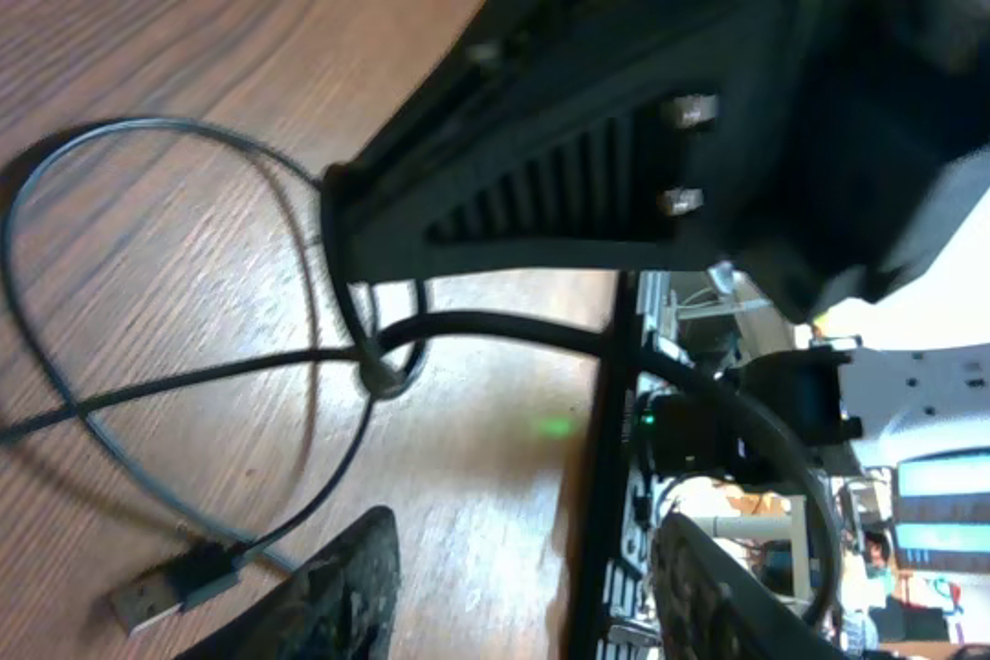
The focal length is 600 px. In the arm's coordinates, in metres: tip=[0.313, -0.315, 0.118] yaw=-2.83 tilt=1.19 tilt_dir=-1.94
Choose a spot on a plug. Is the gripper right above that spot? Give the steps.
Plug: pixel (169, 589)
Spot straight below the gripper: (129, 540)
Error right in the image ~ 0.012 m
Error up in the image ~ -0.012 m
Image right, in the arm's axes = (cos(yaw), sin(yaw)) = (cos(-2.83), sin(-2.83)) = (-0.952, -0.307)
Image up, in the arm's axes = (-sin(yaw), cos(yaw)) = (0.307, -0.952)
Move = error right * image right + error up * image up = 0.012 * (-0.952, -0.307) + (-0.012) * (0.307, -0.952) = (-0.015, 0.008) m
New position = tip + move = (0.313, -0.315) + (-0.015, 0.008) = (0.298, -0.307) m
Length of the move = sqrt((-0.015)**2 + 0.008**2) = 0.017 m
Lined up (within 0.02 m)? 0.017 < 0.02, so yes
